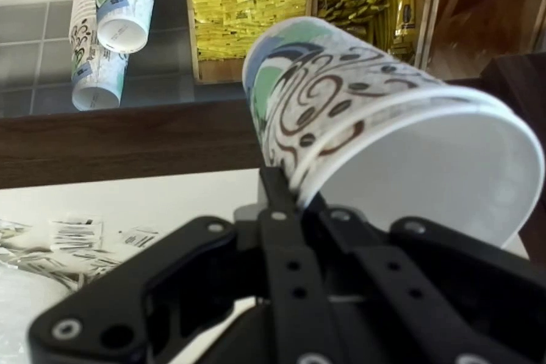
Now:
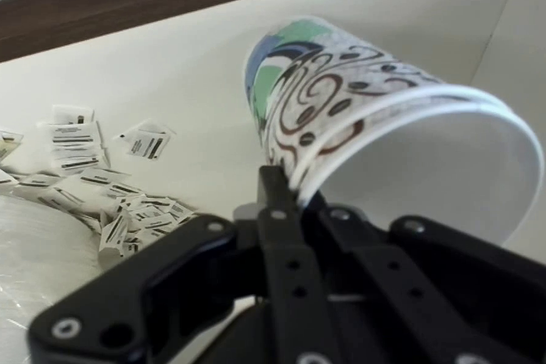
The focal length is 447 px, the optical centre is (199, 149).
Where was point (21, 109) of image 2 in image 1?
[39, 212]
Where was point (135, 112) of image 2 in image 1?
[137, 220]
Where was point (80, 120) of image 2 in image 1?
[88, 222]
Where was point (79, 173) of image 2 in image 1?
[72, 252]
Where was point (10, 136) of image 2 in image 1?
[21, 227]
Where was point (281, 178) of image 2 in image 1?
on the gripper
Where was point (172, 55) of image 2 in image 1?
[182, 192]
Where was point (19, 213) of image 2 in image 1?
[13, 284]
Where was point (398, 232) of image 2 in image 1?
on the gripper
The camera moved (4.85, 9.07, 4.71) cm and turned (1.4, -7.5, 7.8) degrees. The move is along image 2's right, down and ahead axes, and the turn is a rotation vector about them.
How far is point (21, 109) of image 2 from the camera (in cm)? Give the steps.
In image 1: (39, 212)
Lens distortion: small
With the camera's turn undone = (39, 212) rotated by (-1.4, 7.5, -7.8) degrees = (112, 237)
Parallax in y = 237 - 109 = 128 px
Pixels from centre = 237 - 149 = 88 px
Depth = (focal length * move down - pixels from centre * move ahead) / parallax = (447 * 9.07 - 88 * 4.71) / 128 = (4054.29 - 414.48) / 128 = 3639.81 / 128 = 28.4 cm
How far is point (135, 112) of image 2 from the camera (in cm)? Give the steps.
In image 1: (137, 220)
Lens distortion: small
With the camera's turn undone = (137, 220) rotated by (-1.4, 7.5, -7.8) degrees = (206, 234)
Parallax in y = 234 - 112 = 122 px
Pixels from centre = 234 - 149 = 85 px
Depth = (focal length * move down - pixels from centre * move ahead) / parallax = (447 * 9.07 - 85 * 4.71) / 122 = (4054.29 - 400.35) / 122 = 3653.94 / 122 = 30.0 cm
